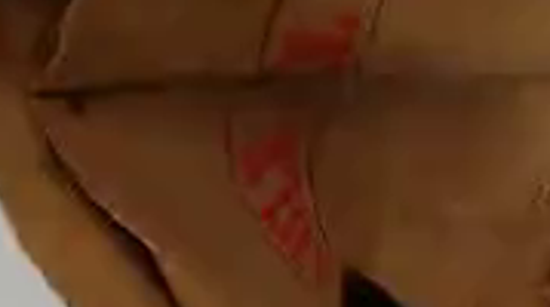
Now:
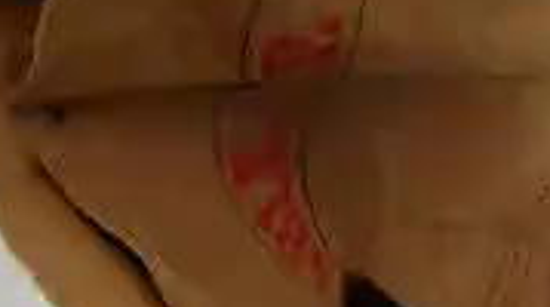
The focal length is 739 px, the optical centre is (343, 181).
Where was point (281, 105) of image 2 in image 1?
moved
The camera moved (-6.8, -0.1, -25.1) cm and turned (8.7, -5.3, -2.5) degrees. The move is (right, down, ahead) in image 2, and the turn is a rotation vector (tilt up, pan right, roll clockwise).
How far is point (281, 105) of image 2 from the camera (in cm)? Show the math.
Same point in image 1: it moved, so can't triangulate
Estimated depth ≈ 15.8 cm
